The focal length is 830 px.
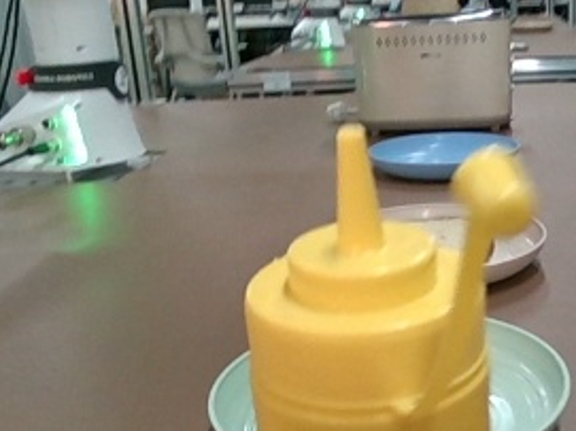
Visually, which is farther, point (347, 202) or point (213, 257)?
point (213, 257)

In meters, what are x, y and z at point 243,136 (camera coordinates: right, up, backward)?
(-0.068, 0.127, -1.392)

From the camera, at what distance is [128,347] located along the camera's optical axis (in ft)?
1.973

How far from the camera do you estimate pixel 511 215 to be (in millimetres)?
180

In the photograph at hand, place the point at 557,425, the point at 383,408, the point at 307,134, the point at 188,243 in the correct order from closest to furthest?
the point at 383,408 < the point at 557,425 < the point at 188,243 < the point at 307,134

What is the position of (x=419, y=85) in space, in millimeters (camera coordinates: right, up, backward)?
(205, 200, -1273)

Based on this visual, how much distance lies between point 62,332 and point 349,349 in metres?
0.497

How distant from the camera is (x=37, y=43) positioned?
120.2 cm

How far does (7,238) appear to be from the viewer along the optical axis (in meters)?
0.912

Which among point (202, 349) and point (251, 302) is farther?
point (202, 349)

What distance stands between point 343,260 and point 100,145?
1.050 metres

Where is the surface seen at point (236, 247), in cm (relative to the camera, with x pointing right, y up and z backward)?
(-4.6, -3.1, -80.3)

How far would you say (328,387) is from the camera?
0.602 feet

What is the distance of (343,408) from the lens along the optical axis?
0.184m

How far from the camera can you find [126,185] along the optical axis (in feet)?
3.621

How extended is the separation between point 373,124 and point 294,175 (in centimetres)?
28.8

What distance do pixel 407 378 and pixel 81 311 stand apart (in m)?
0.530

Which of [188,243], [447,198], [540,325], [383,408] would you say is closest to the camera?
[383,408]

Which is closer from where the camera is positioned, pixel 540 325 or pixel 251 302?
pixel 251 302

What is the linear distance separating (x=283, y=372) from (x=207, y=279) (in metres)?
0.539

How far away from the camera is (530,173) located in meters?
0.989

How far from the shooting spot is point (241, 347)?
58.0 cm

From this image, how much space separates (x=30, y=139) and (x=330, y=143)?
418 mm
